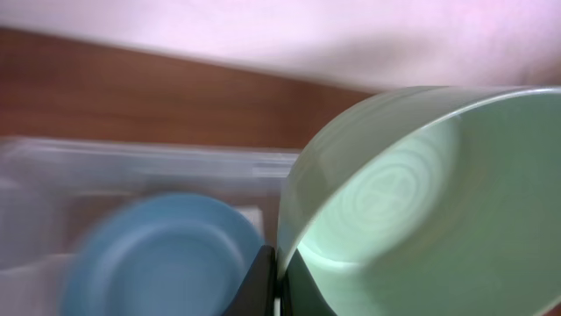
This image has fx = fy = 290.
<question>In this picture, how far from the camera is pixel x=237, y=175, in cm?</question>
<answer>About 42.3 cm from the camera.</answer>
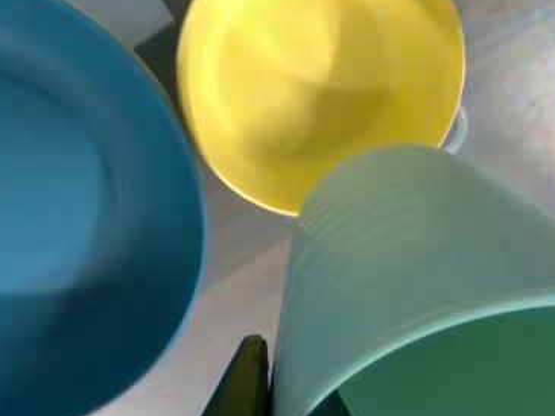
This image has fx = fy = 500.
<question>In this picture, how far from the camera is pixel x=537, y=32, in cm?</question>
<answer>About 28.1 cm from the camera.</answer>
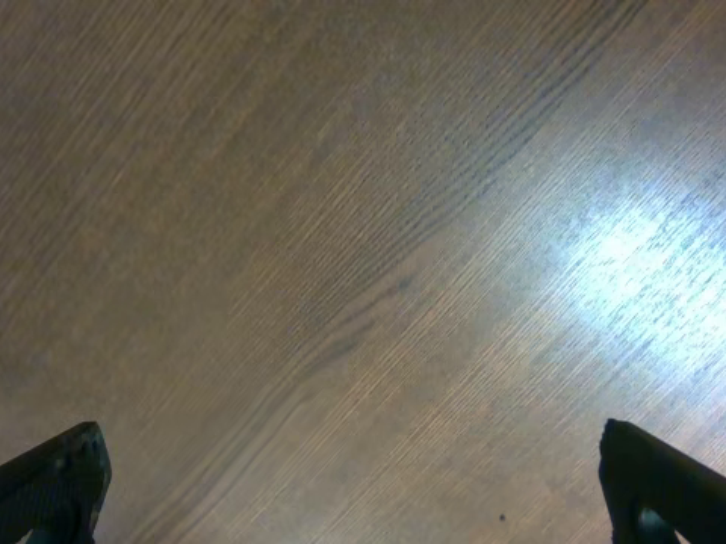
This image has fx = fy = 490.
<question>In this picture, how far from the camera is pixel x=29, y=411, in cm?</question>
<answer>About 29.5 cm from the camera.</answer>
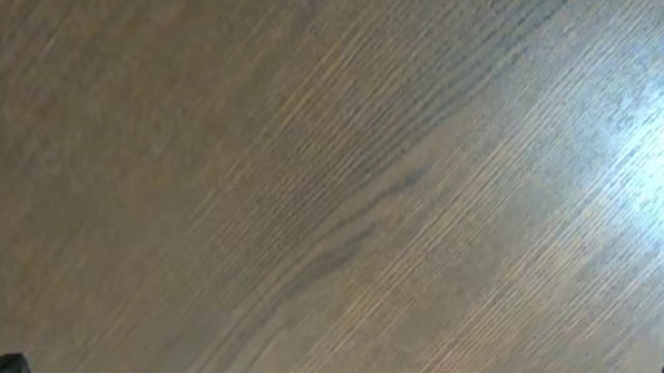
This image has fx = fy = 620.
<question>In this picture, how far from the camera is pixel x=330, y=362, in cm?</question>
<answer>About 32.3 cm from the camera.</answer>
